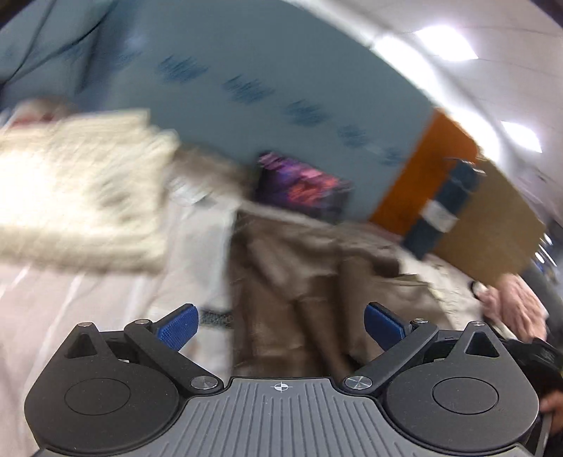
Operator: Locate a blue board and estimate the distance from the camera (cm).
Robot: column 246, row 70, 26.4 cm
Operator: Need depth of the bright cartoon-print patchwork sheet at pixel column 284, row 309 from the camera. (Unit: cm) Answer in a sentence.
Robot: This photo doesn't show any bright cartoon-print patchwork sheet.
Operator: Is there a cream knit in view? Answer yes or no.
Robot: Yes.
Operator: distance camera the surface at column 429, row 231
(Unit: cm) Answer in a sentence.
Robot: It's 45.3 cm away.
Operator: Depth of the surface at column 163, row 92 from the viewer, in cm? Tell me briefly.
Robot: 25.1 cm or so.
